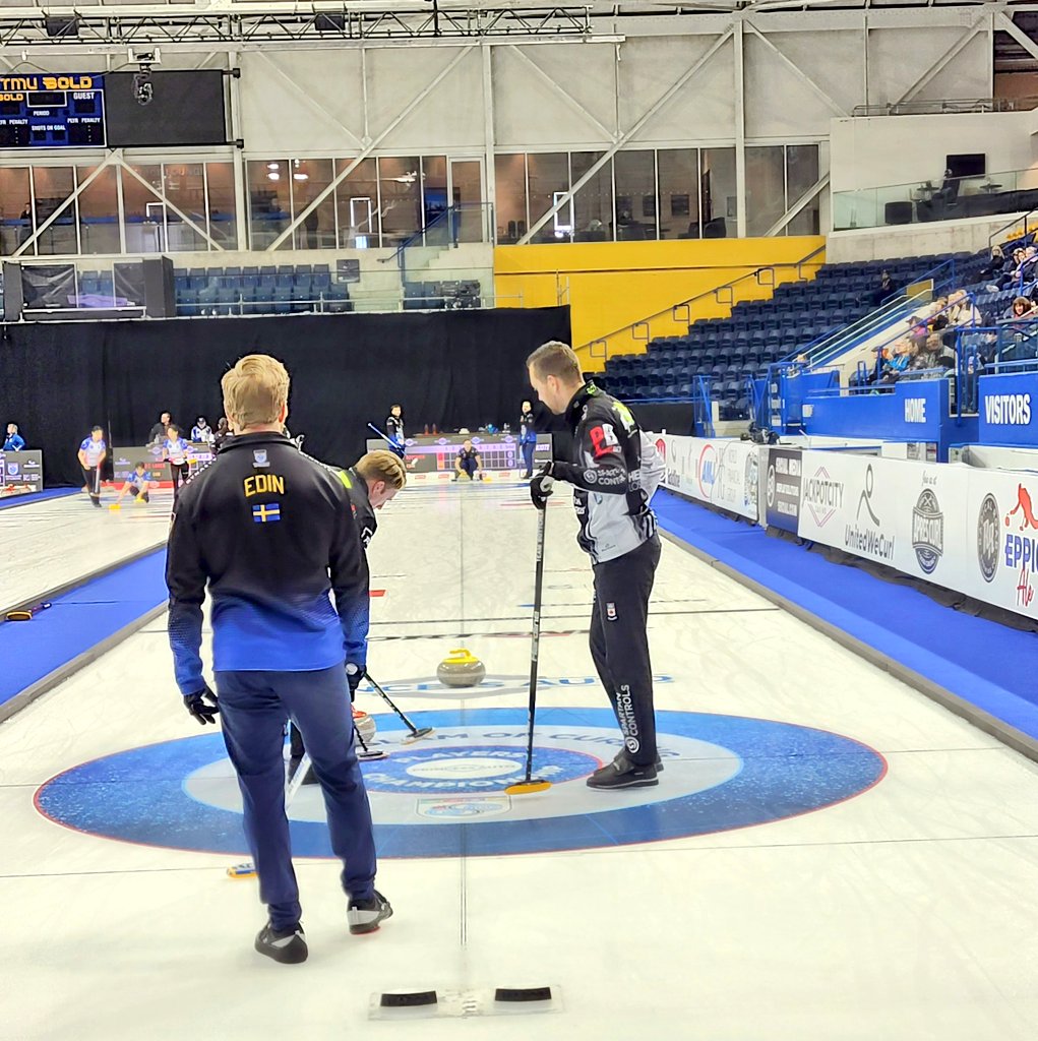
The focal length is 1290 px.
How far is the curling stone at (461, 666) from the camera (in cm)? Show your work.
Edges: (437, 668), (485, 668)
Real size ≈ 28.7 cm
Size in pixels = 485 - 437 = 48 px
Distance = focal length · real size / size in pixels = 1290 · 28.7 / 48 = 771.3 cm
